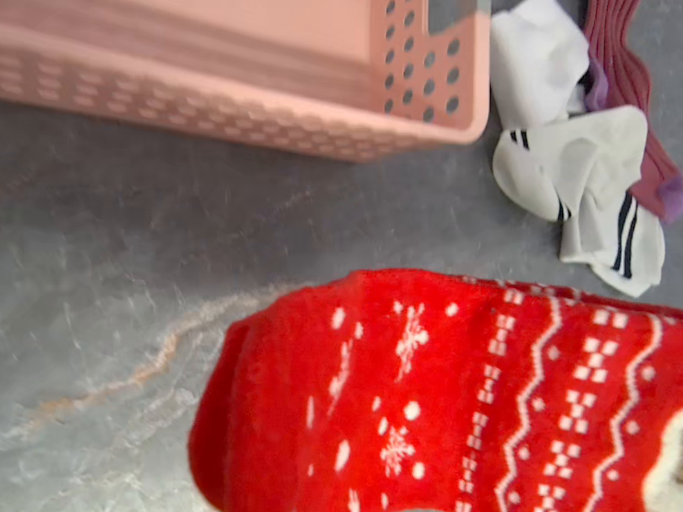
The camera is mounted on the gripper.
Question: Based on this photo, what's the distance between point x=63, y=68 and point x=16, y=187?
1) 7 cm
2) 4 cm
Answer: 1) 7 cm

Question: From point x=102, y=217, how far is the white striped socks at x=587, y=177?
1) 39 cm
2) 79 cm
Answer: 1) 39 cm

Question: From the camera's viewpoint, is the white striped socks at x=587, y=177 closer in than point x=63, y=68?
1) No
2) Yes
Answer: 1) No

Question: distance from point x=556, y=311 to point x=242, y=215?
1) 17 cm
2) 8 cm
3) 4 cm
4) 33 cm
Answer: 1) 17 cm

Question: Judging from the image, how far is point x=554, y=279 from point x=79, y=145?
1) 327 cm
2) 161 cm
3) 79 cm
4) 39 cm
Answer: 4) 39 cm

Question: quick check: point x=554, y=279 or point x=556, y=311 closer to cam?
1) point x=554, y=279
2) point x=556, y=311
Answer: 2) point x=556, y=311

Question: Work out whether point x=242, y=215 or point x=79, y=145 is the more distant one.
1) point x=79, y=145
2) point x=242, y=215
Answer: 2) point x=242, y=215

Question: Give me the depth of point x=16, y=187.
1) 38 cm
2) 20 cm
Answer: 2) 20 cm

